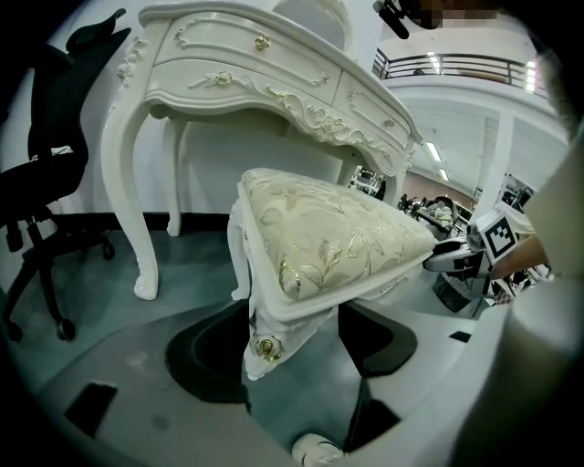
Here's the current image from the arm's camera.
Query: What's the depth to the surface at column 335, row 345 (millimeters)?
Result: 358 mm
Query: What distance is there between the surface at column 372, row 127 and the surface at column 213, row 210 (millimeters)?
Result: 777 mm
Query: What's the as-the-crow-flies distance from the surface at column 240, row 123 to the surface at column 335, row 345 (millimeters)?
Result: 870 mm
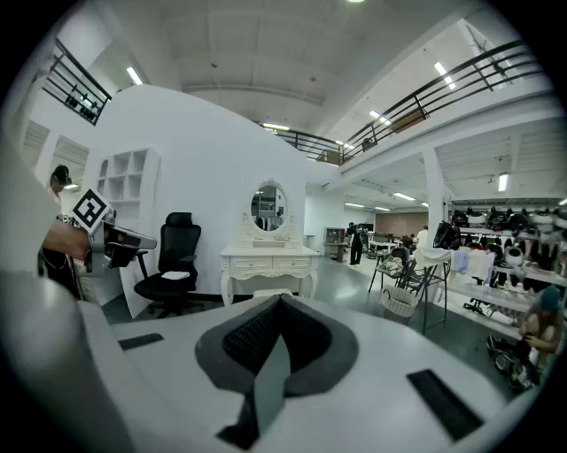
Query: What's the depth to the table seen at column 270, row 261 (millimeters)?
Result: 1260 mm
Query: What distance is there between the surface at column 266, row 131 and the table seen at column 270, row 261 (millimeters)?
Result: 1652 mm
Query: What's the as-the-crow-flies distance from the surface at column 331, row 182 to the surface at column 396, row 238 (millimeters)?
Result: 4284 mm
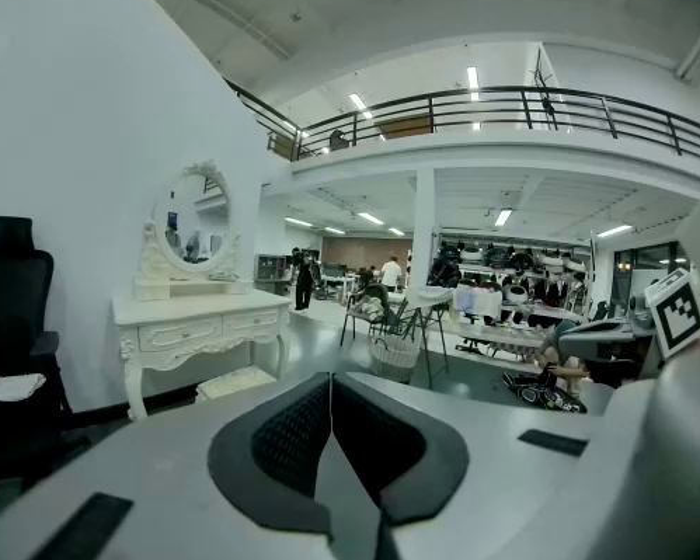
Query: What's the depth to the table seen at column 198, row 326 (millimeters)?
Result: 832 mm
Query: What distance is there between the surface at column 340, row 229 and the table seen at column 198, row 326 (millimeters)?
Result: 4904 mm
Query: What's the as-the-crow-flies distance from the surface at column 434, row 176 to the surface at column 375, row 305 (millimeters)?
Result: 1780 mm
